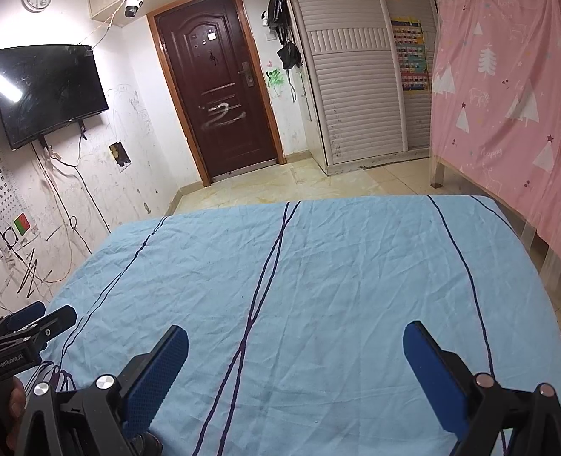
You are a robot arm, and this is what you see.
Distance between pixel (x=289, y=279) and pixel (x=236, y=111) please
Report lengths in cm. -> 255.3 cm.
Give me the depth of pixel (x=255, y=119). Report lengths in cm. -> 247.5 cm.
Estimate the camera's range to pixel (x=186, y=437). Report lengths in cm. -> 11.1 cm.
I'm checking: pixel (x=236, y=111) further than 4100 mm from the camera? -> No.
